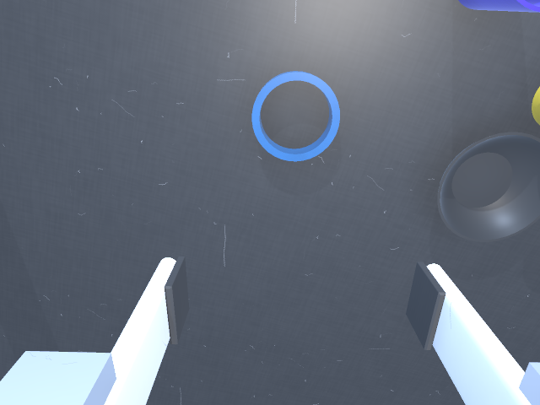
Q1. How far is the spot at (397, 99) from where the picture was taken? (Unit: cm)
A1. 37.9 cm

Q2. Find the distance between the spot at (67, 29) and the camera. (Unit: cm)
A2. 36.0 cm

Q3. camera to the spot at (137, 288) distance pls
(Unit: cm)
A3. 48.4 cm

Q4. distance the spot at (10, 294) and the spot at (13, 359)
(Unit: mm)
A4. 127 mm

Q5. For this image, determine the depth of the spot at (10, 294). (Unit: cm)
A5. 49.2 cm

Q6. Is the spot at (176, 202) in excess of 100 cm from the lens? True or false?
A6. false

